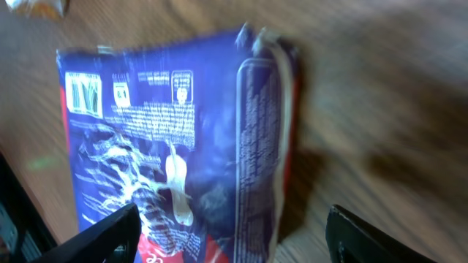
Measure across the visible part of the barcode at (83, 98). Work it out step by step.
Physical span ≈ 2.0 cm
Edge pixels: (83, 73), (84, 114)
Apparent span = √((84 - 83)² + (114 - 73)²) = 41 px
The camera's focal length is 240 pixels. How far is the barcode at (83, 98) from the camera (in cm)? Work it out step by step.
Distance from the camera = focal length · physical span / apparent span = 240 · 2.0 / 41 = 11.7 cm
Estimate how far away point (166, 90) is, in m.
0.091
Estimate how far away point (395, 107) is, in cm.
10.2
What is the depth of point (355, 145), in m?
0.113
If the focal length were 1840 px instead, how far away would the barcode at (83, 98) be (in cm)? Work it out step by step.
Distance from the camera = focal length · physical span / apparent span = 1840 · 2.0 / 41 = 89.8 cm
